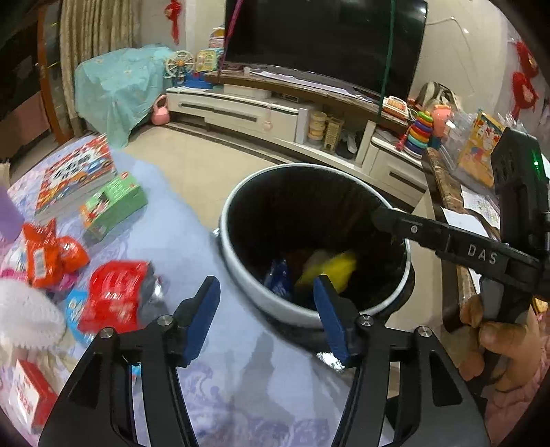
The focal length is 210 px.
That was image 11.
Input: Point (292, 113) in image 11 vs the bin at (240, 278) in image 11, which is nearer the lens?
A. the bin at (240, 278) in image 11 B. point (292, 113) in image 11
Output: A
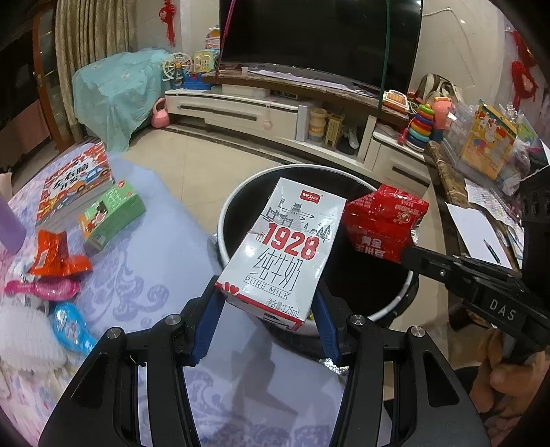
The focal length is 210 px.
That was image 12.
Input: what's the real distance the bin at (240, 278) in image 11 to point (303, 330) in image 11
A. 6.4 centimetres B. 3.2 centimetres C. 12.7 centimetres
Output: A
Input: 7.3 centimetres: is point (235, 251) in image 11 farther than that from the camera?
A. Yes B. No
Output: A
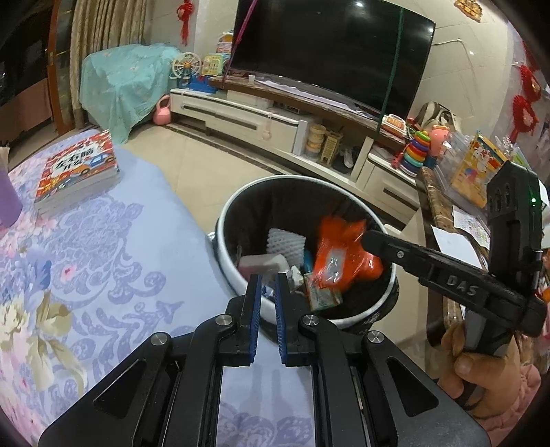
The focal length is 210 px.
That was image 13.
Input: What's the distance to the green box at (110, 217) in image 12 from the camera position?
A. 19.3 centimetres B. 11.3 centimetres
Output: A
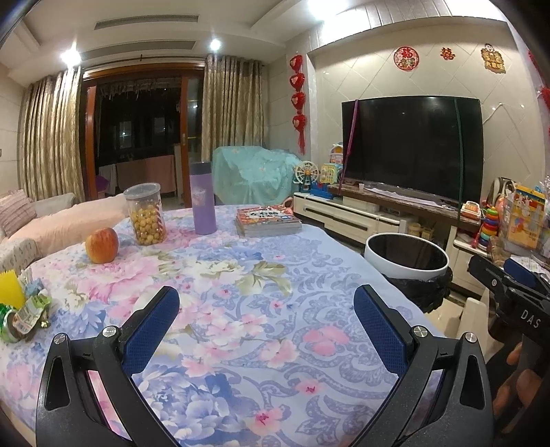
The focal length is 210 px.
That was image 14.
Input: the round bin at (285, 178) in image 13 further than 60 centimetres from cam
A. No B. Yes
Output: A
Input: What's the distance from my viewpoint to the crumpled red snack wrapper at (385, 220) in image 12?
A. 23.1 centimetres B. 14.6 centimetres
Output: B
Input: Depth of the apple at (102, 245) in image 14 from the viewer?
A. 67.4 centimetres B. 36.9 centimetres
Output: B
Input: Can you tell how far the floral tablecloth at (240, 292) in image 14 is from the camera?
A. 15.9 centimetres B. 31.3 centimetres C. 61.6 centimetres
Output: B
